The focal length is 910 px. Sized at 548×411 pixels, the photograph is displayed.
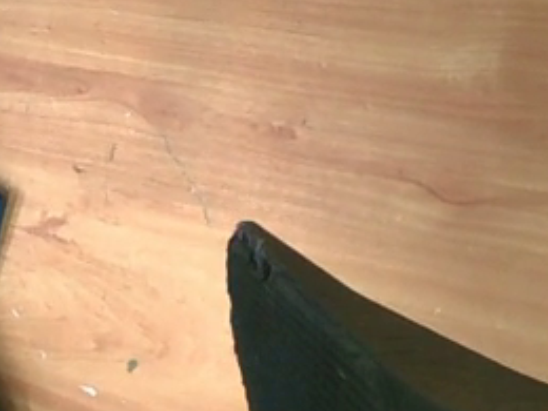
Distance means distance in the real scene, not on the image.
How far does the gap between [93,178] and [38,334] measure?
0.252ft

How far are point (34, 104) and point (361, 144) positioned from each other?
0.136 m

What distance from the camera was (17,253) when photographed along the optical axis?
0.387 meters

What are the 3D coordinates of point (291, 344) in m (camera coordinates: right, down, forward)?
(0.001, 0.016, 0.114)

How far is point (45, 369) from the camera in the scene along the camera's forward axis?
0.392 m

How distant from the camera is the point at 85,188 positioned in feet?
1.213

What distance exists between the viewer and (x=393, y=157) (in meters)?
0.328

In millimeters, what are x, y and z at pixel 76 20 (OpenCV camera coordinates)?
(-79, -75, 356)

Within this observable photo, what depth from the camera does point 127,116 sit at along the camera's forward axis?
1.172 ft

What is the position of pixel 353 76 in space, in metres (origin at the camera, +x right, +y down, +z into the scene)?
(0.026, -0.045, 0.326)

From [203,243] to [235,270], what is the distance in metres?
0.212

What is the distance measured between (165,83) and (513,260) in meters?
0.135

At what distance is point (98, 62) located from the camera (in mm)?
357

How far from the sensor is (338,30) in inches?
12.80

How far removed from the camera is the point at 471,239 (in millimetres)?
324

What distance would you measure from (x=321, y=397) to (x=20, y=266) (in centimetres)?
30.6

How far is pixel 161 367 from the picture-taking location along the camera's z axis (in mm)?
372
